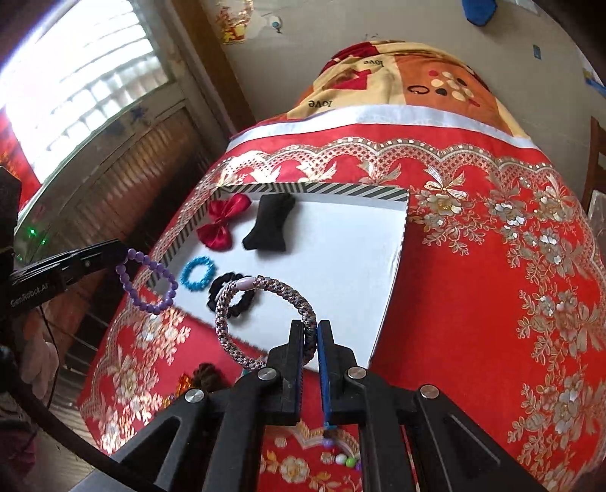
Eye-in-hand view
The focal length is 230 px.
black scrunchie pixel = [242, 307]
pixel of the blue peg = no blue peg in view
